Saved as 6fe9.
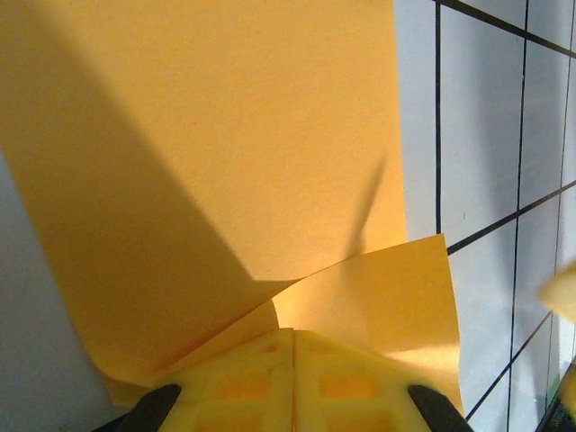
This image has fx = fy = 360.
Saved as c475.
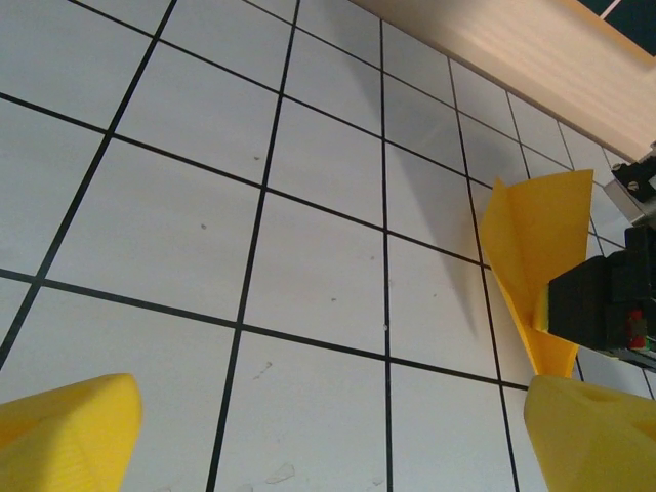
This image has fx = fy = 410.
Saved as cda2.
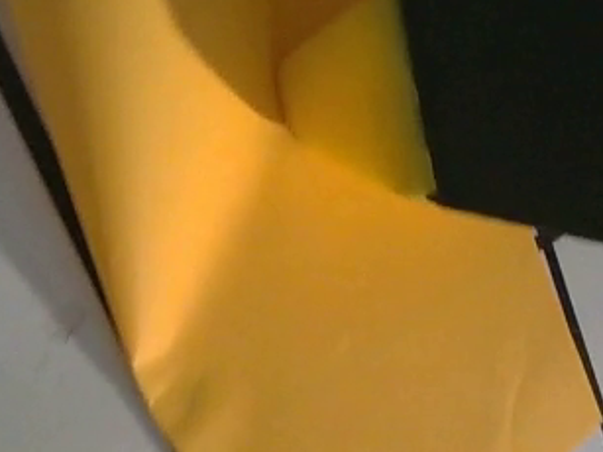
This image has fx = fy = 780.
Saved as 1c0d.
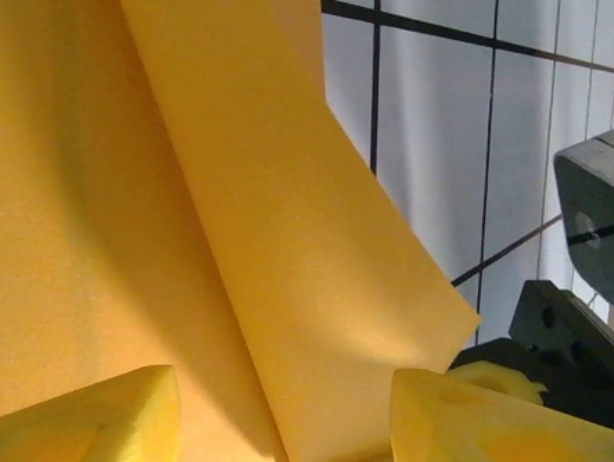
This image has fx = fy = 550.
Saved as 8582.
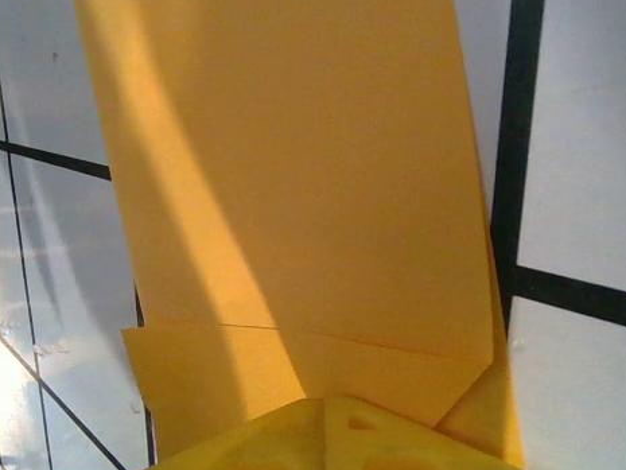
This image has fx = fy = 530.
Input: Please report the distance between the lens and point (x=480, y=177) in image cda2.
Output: 0.118 metres
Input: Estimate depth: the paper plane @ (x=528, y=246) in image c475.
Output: 0.336 metres
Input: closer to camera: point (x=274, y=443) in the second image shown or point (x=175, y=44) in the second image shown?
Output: Point (x=274, y=443) in the second image shown
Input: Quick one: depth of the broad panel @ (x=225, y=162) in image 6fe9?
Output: 0.078 metres
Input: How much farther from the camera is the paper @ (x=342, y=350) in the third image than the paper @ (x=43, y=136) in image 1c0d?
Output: 0.067 metres
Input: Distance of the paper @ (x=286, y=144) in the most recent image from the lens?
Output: 0.089 metres
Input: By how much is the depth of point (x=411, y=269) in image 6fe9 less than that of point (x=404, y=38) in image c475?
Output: 0.365 metres
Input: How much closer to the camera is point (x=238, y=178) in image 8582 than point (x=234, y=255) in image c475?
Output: 0.146 metres
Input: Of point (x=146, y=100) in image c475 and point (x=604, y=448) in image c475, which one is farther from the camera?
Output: Point (x=146, y=100) in image c475
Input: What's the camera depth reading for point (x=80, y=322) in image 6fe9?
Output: 0.063 metres
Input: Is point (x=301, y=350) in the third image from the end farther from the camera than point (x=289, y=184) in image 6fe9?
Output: Yes
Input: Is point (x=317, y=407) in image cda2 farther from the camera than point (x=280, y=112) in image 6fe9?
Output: Yes
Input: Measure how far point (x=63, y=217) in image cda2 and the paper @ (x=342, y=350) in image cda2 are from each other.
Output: 0.057 metres
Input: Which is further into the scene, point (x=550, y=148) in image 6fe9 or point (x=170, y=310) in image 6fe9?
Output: Point (x=550, y=148) in image 6fe9
